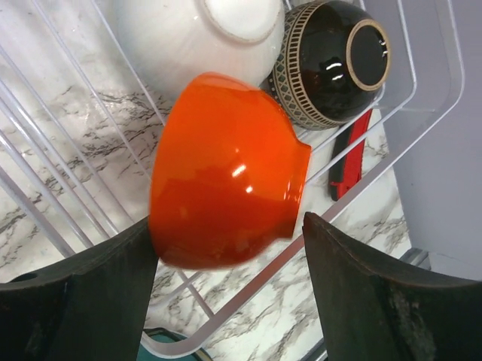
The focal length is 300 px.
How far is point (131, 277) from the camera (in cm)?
10.9
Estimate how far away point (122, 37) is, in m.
0.172
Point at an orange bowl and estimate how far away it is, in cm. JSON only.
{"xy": [231, 163], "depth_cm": 12.0}
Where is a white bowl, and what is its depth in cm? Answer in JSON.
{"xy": [175, 40], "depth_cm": 16.5}
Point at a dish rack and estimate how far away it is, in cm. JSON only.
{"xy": [399, 90], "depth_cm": 36.2}
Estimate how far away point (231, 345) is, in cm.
30.6
